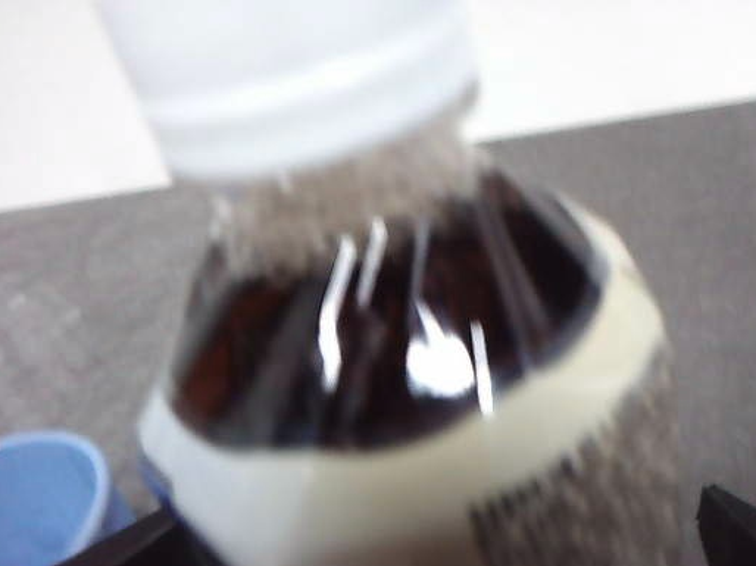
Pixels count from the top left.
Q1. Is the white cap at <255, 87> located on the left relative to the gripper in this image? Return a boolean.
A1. True

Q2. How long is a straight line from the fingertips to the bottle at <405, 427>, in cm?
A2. Distance is 5.1 centimetres.

